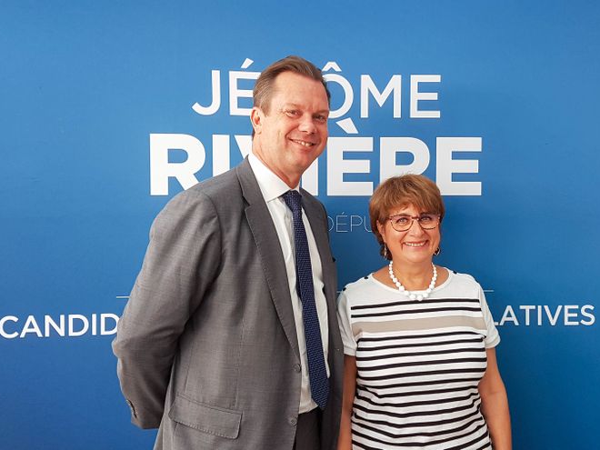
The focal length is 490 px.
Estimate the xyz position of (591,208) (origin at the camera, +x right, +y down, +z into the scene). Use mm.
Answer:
(1105, -62, 1846)

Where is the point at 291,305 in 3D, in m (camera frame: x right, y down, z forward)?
(-0.02, 0.20, 1.22)

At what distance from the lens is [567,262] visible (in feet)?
6.07

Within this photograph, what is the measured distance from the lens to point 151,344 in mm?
1179

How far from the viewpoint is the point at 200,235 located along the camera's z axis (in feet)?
3.69

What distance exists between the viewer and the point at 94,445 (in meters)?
1.74

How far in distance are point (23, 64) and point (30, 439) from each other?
1307 mm

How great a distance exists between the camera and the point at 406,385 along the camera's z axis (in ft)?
4.47

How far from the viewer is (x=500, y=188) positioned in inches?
71.5

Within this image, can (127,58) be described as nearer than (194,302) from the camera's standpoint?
No

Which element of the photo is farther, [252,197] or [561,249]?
[561,249]

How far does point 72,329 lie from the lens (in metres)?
1.71

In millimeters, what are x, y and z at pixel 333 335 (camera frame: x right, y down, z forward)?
(93, 310, 1368)

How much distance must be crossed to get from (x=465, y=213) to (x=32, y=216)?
154 cm

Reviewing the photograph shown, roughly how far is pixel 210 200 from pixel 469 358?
0.86 metres

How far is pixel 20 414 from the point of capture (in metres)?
1.70

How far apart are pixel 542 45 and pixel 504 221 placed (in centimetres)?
67

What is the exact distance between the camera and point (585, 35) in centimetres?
182

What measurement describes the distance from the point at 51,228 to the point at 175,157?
0.49m

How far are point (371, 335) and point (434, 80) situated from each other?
0.97 m

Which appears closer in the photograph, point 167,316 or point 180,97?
point 167,316
